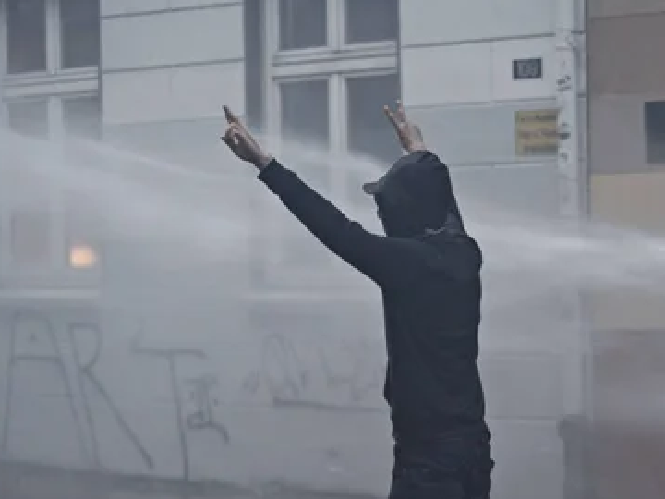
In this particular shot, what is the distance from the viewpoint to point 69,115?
10.5 m

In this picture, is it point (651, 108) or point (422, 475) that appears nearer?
point (422, 475)

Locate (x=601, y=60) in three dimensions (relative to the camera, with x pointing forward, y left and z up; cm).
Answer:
(827, -146, 103)

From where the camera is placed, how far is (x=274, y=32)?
381 inches

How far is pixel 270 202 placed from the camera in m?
9.49

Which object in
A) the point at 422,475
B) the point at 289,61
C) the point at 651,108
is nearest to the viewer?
the point at 422,475

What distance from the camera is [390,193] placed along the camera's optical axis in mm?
5003

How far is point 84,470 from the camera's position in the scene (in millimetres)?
10164

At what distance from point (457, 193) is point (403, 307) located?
3952 millimetres

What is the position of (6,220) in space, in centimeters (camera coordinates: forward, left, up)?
(1069, 224, 20)

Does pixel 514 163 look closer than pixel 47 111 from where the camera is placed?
Yes

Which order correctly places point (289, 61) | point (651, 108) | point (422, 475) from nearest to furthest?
point (422, 475) < point (651, 108) < point (289, 61)

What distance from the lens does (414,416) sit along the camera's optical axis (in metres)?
4.84

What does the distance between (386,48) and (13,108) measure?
2899 mm

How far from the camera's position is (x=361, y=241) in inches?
188

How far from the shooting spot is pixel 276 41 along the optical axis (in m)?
9.69

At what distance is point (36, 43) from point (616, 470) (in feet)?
16.5

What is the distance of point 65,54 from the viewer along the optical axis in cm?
1048

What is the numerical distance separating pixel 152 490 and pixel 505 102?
3.33 m

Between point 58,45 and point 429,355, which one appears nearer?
point 429,355

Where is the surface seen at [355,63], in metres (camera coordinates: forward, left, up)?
(9.44, -0.14, 1.14)

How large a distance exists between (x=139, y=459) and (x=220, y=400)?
0.76 meters

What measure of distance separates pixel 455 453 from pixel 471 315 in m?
0.48
